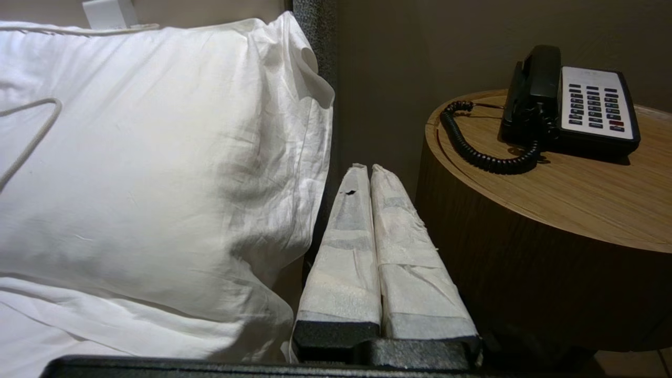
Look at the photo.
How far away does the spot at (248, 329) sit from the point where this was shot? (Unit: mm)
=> Around 283 millimeters.
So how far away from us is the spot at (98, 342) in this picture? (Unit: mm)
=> Around 249 millimeters.
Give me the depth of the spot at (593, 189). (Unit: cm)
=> Around 37.1 centimeters.
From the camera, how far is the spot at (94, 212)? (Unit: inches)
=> Around 10.8 inches.
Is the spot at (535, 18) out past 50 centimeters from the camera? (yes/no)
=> Yes.
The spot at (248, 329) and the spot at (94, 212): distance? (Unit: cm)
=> Around 15.8 centimeters.
